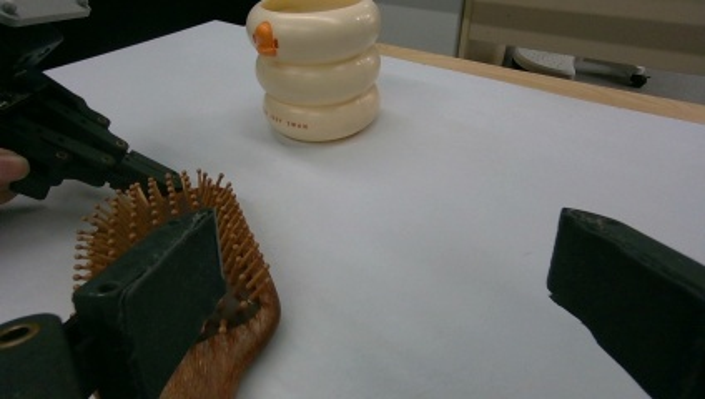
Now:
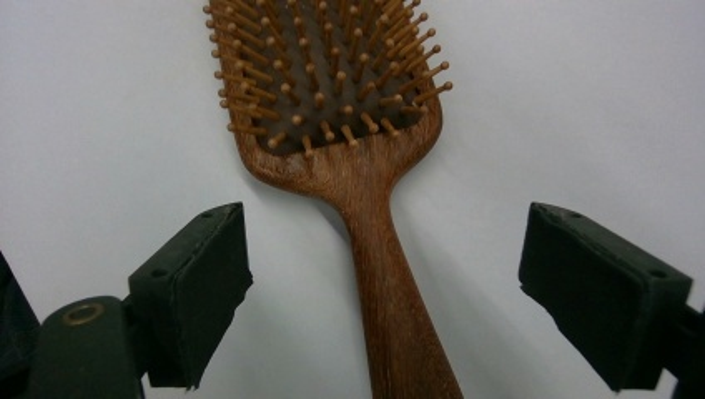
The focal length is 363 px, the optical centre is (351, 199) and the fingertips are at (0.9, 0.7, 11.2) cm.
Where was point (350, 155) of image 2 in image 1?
[193, 358]
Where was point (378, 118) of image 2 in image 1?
[217, 321]
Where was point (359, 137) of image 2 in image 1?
[203, 340]
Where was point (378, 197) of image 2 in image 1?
[217, 392]
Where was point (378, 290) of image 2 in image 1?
out of view
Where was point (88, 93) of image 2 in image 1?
out of view
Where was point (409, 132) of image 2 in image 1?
[248, 325]
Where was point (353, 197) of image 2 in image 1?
[192, 397]
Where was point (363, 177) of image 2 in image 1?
[203, 376]
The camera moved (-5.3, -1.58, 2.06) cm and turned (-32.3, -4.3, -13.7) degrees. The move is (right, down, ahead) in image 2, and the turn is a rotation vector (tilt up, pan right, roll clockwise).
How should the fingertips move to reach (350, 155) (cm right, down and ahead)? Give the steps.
Match in image 1: (193, 358)
Lens distortion: small
Without the rotation = (193, 358) rotated by (32.3, 4.3, 13.7) degrees = (225, 109)
Shift in x = 225 - 350 = -125 px
Pixels from centre = 225 - 351 = -126 px
Depth = (focal length · move right - pixels from centre · move ahead) / shift = (363 · (-5.3) - (-126) · 2.06) / (-125) = (-1923.9 - (-259.56)) / (-125) = -1664.34 / (-125) = 13.3 cm
Right of the camera = (x - centre x) · depth / focal length = (350 - 351) · 13.3 / 363 = 0.0 cm
Down from the camera = (y - centre y) · depth / focal length = (155 - 199) · 13.3 / 363 = -1.6 cm
Offset = (right, down, depth) - fingertips = (0.0, -1.6, 13.3) - (0.9, 0.7, 11.2) = (-0.9, -2.3, 2.1) cm
If I closed now, would that point be between the fingertips? no
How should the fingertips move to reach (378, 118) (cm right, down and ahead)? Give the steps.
Match in image 1: (217, 321)
Lens distortion: small
Without the rotation = (217, 321) rotated by (32.3, 4.3, 13.7) degrees = (248, 80)
Shift in x = 248 - 378 = -130 px
Pixels from centre = 248 - 351 = -103 px
Depth = (focal length · move right - pixels from centre · move ahead) / shift = (363 · (-5.3) - (-103) · 2.06) / (-130) = (-1923.9 - (-212.18)) / (-130) = -1711.72 / (-130) = 13.2 cm
Right of the camera = (x - centre x) · depth / focal length = (378 - 351) · 13.2 / 363 = 1.0 cm
Down from the camera = (y - centre y) · depth / focal length = (118 - 199) · 13.2 / 363 = -2.9 cm
Offset = (right, down, depth) - fingertips = (1.0, -2.9, 13.2) - (0.9, 0.7, 11.2) = (0.1, -3.6, 2.0) cm
If I closed now, would that point be between the fingertips? no
